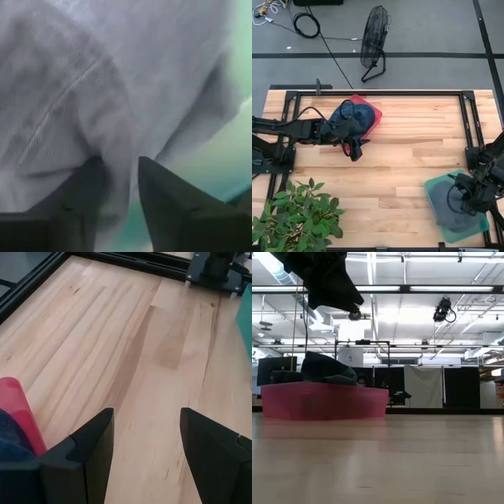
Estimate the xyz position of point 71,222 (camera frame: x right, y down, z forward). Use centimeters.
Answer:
(-1.0, 1.7, 4.0)

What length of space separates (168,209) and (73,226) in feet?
0.128

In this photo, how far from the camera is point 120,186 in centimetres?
11.2

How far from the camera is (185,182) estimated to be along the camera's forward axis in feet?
0.266

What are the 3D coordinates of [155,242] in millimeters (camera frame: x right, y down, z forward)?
(10, 43, 84)

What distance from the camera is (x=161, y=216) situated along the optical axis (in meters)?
0.077

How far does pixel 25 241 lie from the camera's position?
0.033 metres

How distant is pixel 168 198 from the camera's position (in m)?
0.072

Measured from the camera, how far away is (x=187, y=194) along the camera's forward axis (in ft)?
0.234

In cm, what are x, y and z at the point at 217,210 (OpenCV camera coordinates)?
(2.4, 2.2, 6.2)

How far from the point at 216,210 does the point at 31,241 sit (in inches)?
1.90

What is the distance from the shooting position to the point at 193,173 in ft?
0.486

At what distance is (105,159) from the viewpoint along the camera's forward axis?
0.108 metres

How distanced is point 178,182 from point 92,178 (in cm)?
3.0

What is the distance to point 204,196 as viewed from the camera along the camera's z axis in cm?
7.0
